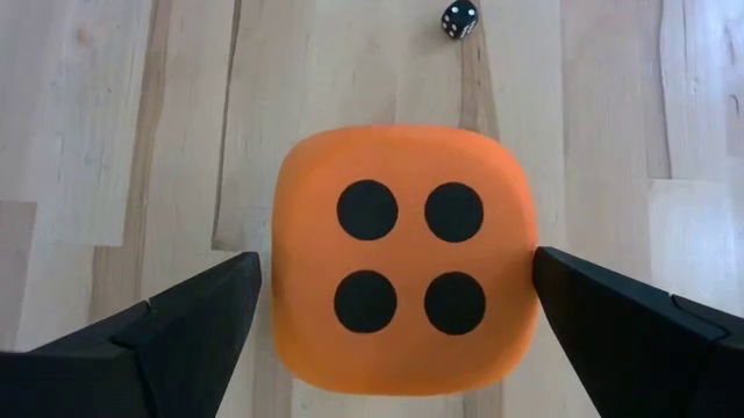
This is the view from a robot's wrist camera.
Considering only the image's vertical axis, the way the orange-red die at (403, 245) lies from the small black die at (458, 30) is down.
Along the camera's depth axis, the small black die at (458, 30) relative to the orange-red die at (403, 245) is farther.
